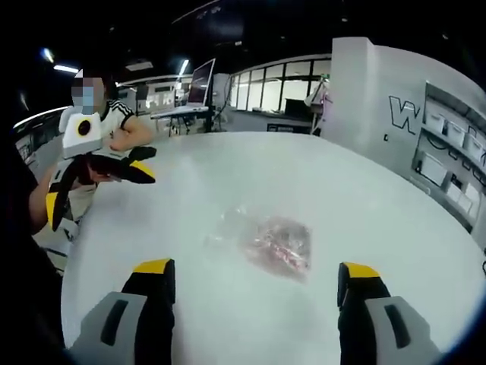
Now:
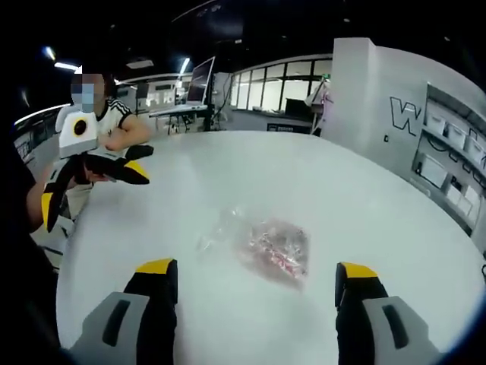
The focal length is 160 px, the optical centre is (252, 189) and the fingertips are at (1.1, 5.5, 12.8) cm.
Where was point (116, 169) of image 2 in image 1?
[122, 168]
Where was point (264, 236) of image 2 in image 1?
[268, 232]
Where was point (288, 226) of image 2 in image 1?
[291, 223]
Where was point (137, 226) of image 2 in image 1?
[141, 226]
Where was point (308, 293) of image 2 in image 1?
[311, 286]
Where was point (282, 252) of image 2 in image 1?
[286, 247]
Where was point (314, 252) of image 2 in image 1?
[317, 246]
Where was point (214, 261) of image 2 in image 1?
[220, 258]
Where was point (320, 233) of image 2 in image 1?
[321, 229]
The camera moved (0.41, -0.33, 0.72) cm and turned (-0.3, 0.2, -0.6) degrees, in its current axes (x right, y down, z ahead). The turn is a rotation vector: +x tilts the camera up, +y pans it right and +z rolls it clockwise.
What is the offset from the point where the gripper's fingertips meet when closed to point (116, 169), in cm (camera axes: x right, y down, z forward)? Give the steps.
Match in image 1: (122, 168)
Lens distortion: too large to triangulate
Depth by eye ~ 19.3 cm
Right of the camera ~ -22.5 cm
Down from the camera ~ -3.4 cm
From the fingertips = (right, down, depth) - fingertips = (-22.5, -3.4, 19.3) - (1.1, 5.5, 12.8) = (-23.6, -8.9, 6.5) cm
Would closing now pinch that exact spot? no
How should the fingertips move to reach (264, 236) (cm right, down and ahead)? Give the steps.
Match in image 1: (268, 232)
Lens distortion: small
Without the rotation = (268, 232) rotated by (0.3, -0.2, 0.6) degrees = (267, 231)
Shift in y = 231 - 236 = -5 px, too small to triangulate
Depth by eye ~ 20.4 cm
Right of the camera = (x - centre x) * depth / focal length = (264 - 252) * 20.4 / 160 = 1.5 cm
Down from the camera = (y - centre y) * depth / focal length = (236 - 189) * 20.4 / 160 = 6.0 cm
From the fingertips = (right, down, depth) - fingertips = (1.5, 6.0, 20.4) - (1.1, 5.5, 12.8) = (0.4, 0.5, 7.6) cm
Would closing now pinch that exact spot? no
